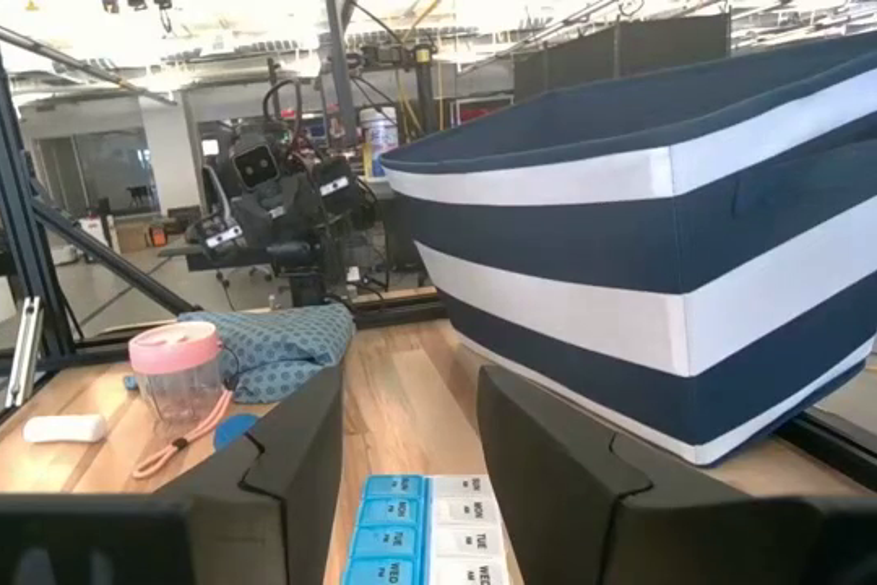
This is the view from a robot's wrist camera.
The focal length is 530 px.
Looking at the image, how far left or right of the fingertips is the pill organiser seen at (x=429, y=525)? Use centimetres.

Right: 3.0 cm.

What's the depth of the pill organiser seen at (x=429, y=525) in this frame? Use centimetres.

Approximately 31.5 cm.

Homework: given the wrist camera view, must the robot's hand move up or down to point directly at the pill organiser seen at (x=429, y=525)?

Down.

